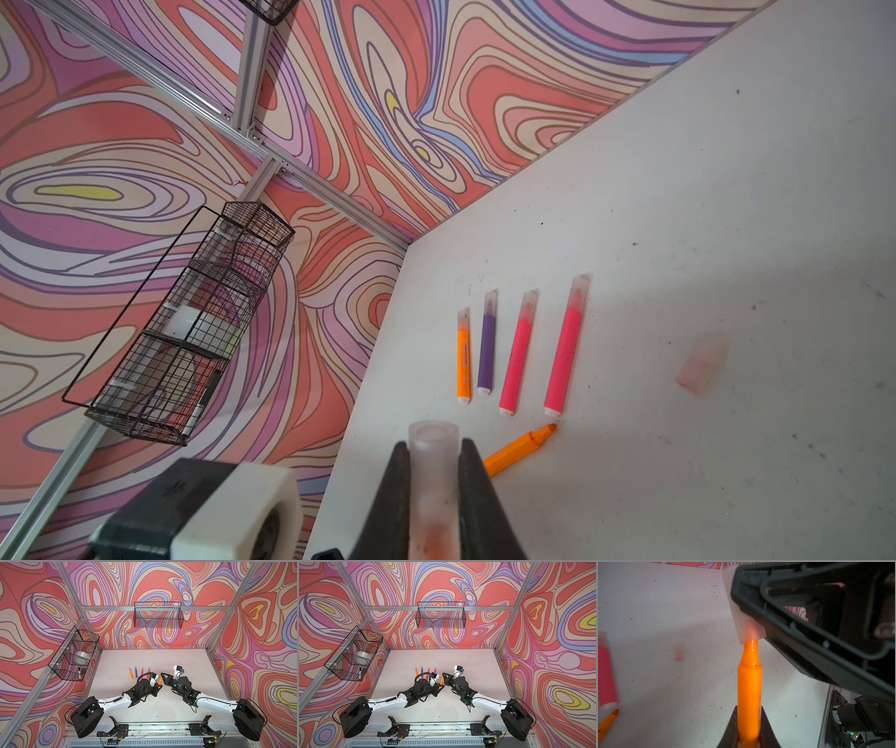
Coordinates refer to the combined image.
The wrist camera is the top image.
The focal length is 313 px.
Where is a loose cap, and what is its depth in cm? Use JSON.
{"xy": [701, 362], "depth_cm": 22.0}
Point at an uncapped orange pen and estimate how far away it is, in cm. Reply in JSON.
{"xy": [520, 448], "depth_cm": 29.0}
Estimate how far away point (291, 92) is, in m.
0.614
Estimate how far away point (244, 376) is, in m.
0.619
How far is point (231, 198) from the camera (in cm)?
67.7
